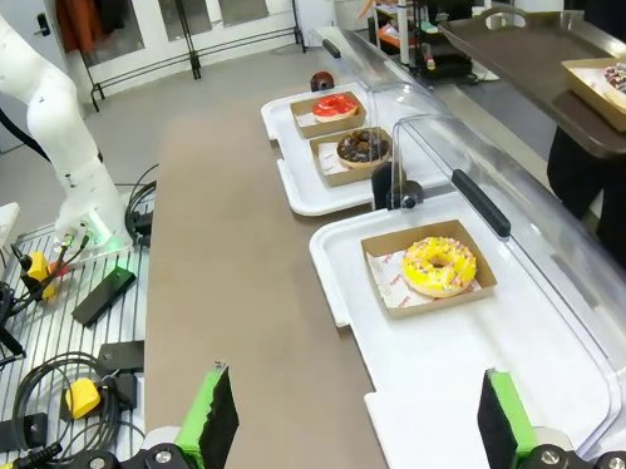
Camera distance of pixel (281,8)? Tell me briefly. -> From the lens, pixel (281,8) is about 150.1 inches away.
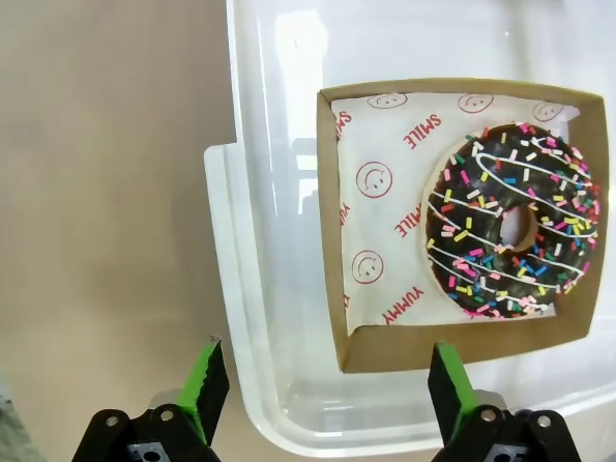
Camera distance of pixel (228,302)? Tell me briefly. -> From the lens, pixel (228,302) is about 7.1 inches away.
